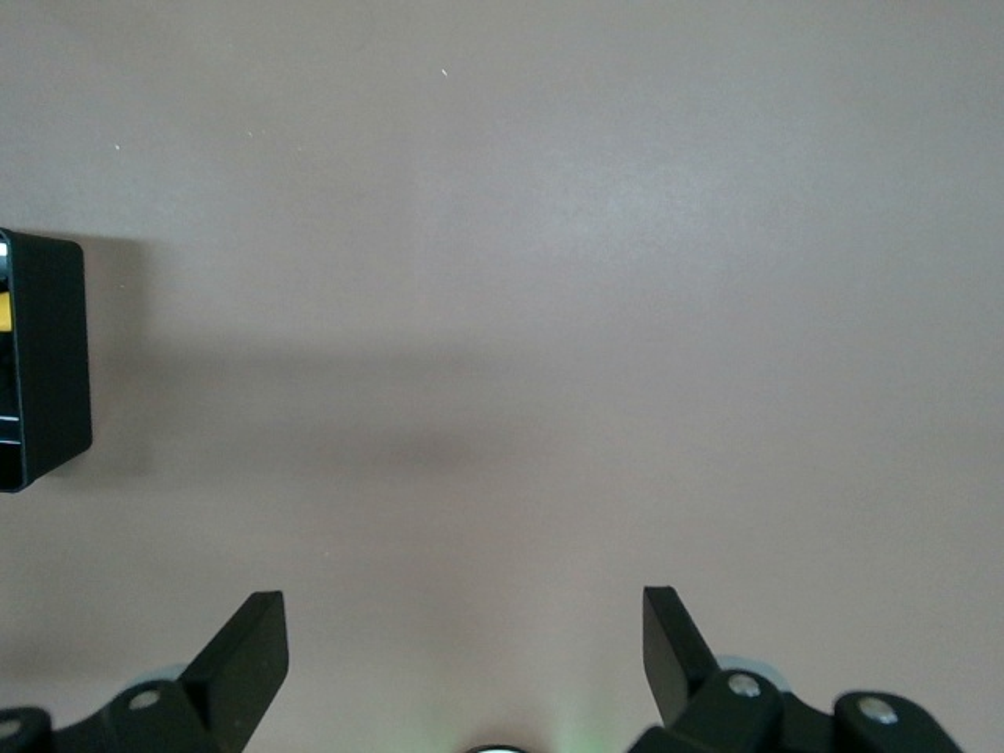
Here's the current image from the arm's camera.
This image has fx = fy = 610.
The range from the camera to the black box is 56.1 centimetres.
